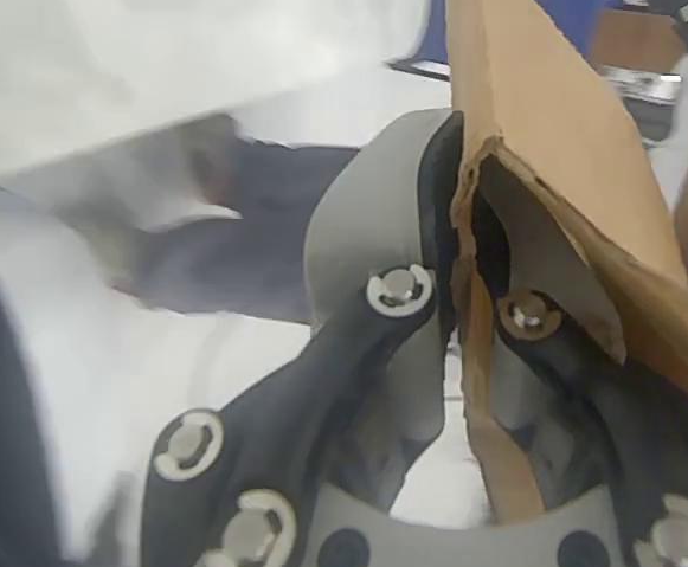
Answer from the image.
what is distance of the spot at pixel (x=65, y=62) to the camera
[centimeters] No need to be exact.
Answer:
About 26 cm.
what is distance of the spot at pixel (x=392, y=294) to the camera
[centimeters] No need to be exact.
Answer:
About 9 cm.
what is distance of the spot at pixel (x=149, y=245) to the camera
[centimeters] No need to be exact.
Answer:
About 116 cm.
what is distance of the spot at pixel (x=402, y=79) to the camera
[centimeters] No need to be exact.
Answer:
About 224 cm.
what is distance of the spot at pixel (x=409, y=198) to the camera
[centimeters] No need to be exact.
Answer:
About 11 cm.
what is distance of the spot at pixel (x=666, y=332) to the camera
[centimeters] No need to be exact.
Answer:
About 8 cm.
